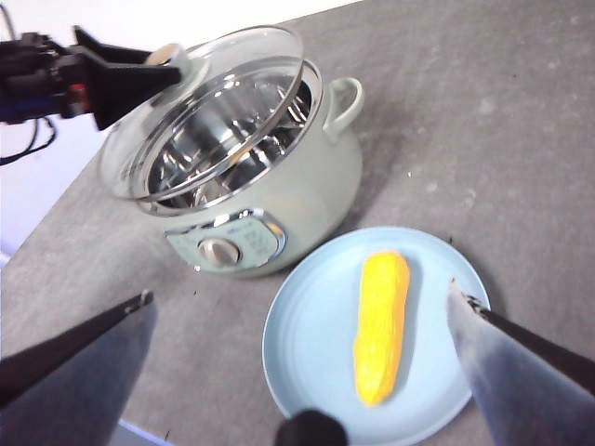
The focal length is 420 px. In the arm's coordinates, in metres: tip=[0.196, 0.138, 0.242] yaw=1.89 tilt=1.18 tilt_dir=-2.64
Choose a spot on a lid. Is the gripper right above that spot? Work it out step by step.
Lid: at (200, 111)
Going straight down, the gripper lands: below the picture
Error right in the picture ≈ -0.184 m
Error up in the picture ≈ 0.379 m
Picture right, in the arm's axes = (cos(yaw), sin(yaw)) = (cos(1.89), sin(1.89)) = (-0.314, 0.949)
Picture up, in the arm's axes = (-sin(yaw), cos(yaw)) = (-0.949, -0.314)
Move = error right × picture right + error up × picture up = -0.184 × (-0.314, 0.949) + 0.379 × (-0.949, -0.314) = (-0.302, -0.294) m
Target = tip + move = (0.196, 0.138) + (-0.302, -0.294) = (-0.106, -0.156) m
Distance to move = √((-0.302)² + (-0.294)²) = 0.421 m
Lined up (within 0.02 m)? 0.421 ≥ 0.02, so no
